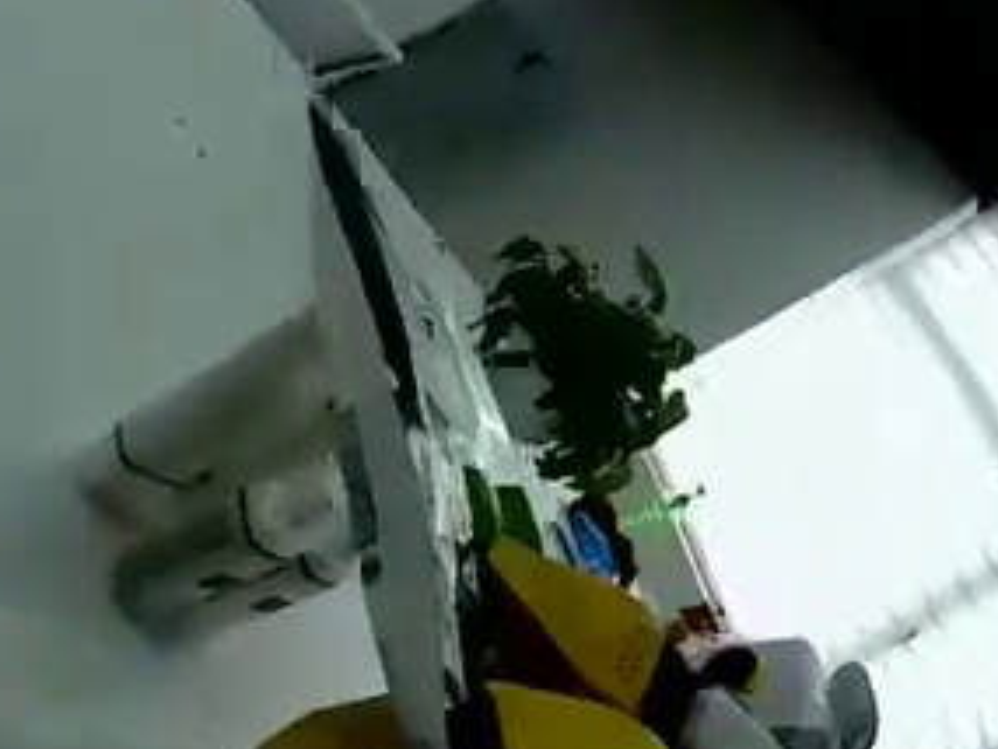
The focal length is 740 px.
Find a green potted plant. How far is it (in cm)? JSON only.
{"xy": [583, 355], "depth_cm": 97.8}
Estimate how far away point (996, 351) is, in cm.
208.0
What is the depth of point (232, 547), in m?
0.274
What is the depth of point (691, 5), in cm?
322.4
